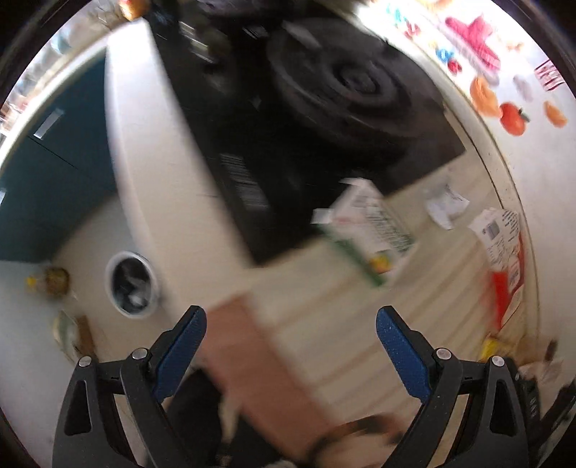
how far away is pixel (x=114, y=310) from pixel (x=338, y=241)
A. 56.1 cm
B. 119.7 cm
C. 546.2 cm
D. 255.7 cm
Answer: B.
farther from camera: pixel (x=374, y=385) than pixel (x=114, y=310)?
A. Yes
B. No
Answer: B.
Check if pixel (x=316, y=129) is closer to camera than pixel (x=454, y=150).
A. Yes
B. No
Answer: A.
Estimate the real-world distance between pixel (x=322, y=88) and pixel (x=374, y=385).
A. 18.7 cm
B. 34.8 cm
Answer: B.
